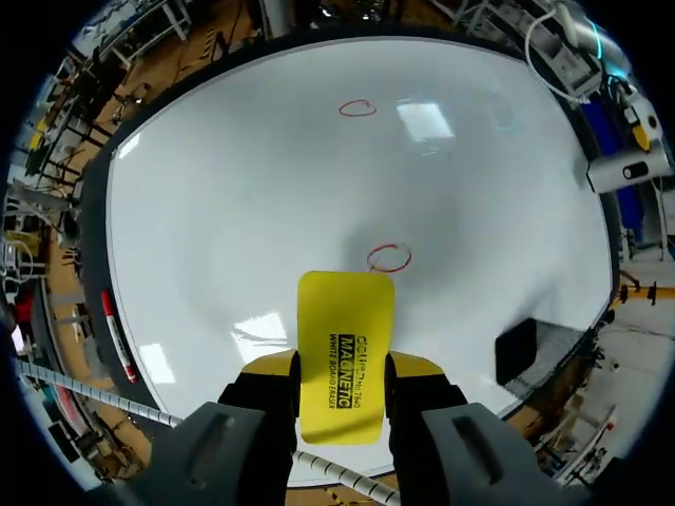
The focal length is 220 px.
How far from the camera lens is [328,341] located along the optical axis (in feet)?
0.316

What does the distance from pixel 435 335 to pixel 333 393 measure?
0.134 m

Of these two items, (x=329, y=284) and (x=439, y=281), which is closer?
(x=329, y=284)

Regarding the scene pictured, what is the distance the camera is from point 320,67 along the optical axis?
19.9cm

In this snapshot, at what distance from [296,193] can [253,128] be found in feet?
0.319

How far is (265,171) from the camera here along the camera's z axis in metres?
0.195

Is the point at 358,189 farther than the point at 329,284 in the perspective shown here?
Yes

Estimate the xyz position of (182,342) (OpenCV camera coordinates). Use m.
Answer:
(-0.177, 0.093, 0.186)

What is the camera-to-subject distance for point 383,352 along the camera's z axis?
0.099 m

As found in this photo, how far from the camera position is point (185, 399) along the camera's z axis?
183 millimetres

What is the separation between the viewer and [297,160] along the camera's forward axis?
7.69 inches

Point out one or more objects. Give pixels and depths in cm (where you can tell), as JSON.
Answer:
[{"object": "holder", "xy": [527, 351]}, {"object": "red ring", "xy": [389, 256]}, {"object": "eraser", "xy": [347, 353], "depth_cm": 9.7}]

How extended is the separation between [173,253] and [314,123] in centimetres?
20.4

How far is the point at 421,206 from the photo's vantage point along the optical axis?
196 mm

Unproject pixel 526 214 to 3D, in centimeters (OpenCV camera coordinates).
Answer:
(22.5, -5.3, 20.0)

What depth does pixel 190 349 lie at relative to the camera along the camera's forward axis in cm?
18.6

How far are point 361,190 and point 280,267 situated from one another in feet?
0.330

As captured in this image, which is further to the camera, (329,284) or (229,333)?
(229,333)
